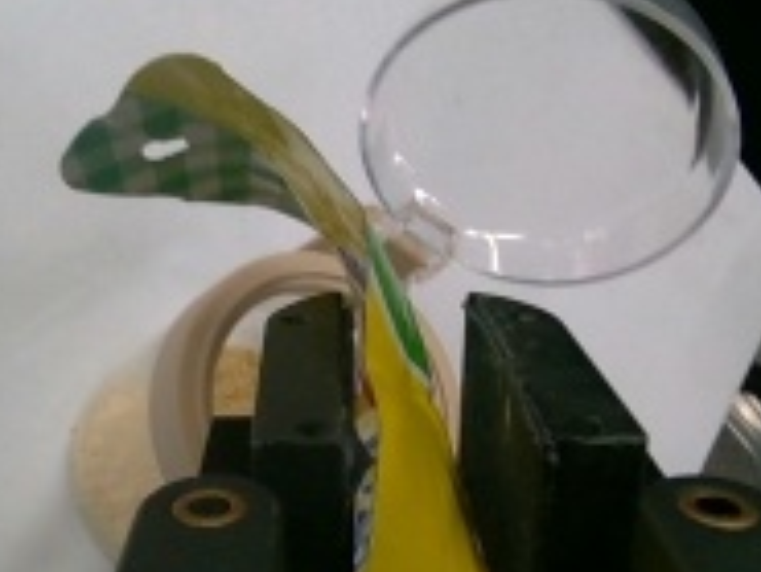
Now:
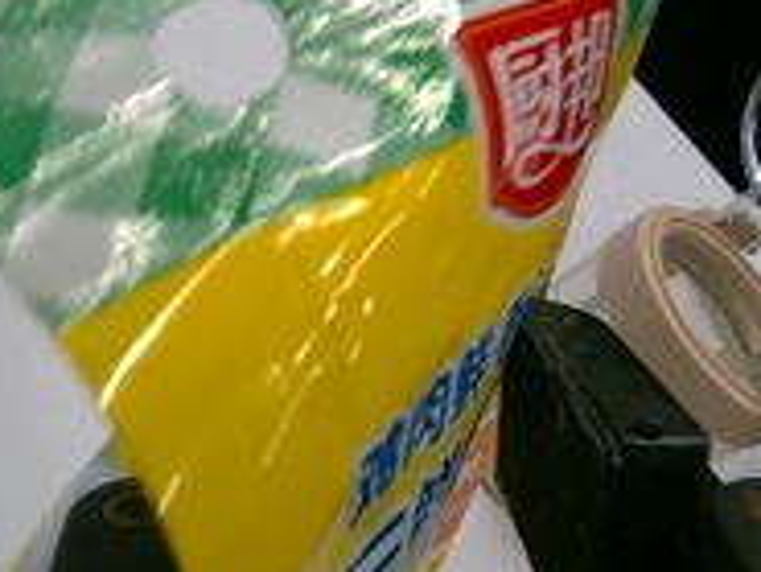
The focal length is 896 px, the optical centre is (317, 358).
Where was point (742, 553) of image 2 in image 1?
on the gripper
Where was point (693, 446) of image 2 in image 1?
on the gripper
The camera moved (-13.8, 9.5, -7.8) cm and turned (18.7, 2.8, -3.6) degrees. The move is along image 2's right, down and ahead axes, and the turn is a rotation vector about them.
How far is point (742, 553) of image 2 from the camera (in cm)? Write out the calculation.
Same point in image 1: it moves with the camera, so can't triangulate
Estimated depth ~ 6.8 cm
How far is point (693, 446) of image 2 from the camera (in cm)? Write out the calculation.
Same point in image 1: it moves with the camera, so can't triangulate
Estimated depth ~ 7.5 cm
